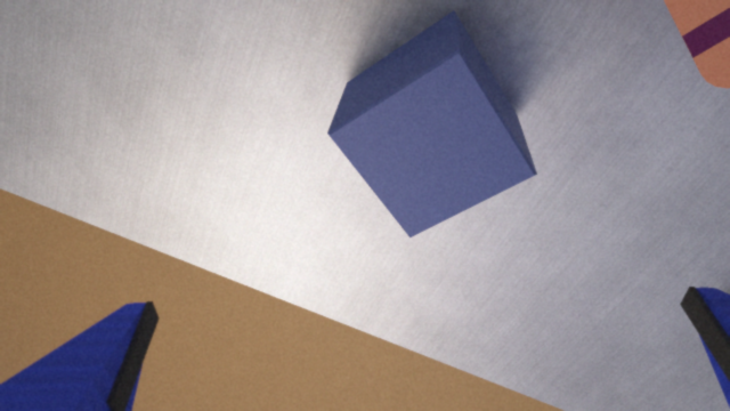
[INFO] viewer distance to pixel x=469, y=86 (centimeters): 12.4
[INFO] viewer distance to the cube at x=431, y=129 (centimeters): 13.1
[INFO] viewer distance to pixel x=392, y=287 (centimeters): 21.2
[INFO] viewer distance to pixel x=42, y=3 (centimeters): 16.4
[INFO] viewer distance to pixel x=3, y=378 (centimeters): 164.2
[INFO] viewer distance to pixel x=395, y=40 (centimeters): 15.9
[INFO] viewer distance to pixel x=24, y=243 (centimeters): 132.2
[INFO] distance camera to pixel x=244, y=327 (centimeters): 140.0
